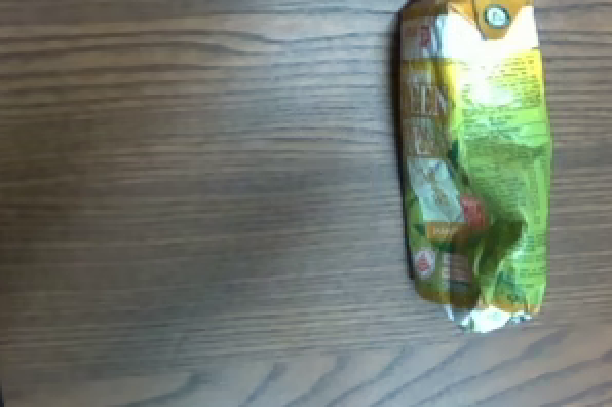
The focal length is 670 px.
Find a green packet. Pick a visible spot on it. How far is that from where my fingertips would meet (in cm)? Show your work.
Where the fingertips would meet: pixel (333, 386), depth ≈ 9.5 cm
Green packet: pixel (473, 157), depth ≈ 25.9 cm
Forward = object depth − fingertip depth = 25.9 − 9.5 = 16.4 cm
Right of the fingertips ≈ 5.3 cm
Down from the fingertips ≈ -3.1 cm
Straight-line distance = √(forward² + right² + down²) = √(16.4² + 5.3² + (-3.1)²) = 17.5 cm
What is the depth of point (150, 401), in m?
0.308
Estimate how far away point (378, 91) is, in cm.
30.3
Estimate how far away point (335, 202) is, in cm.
30.7
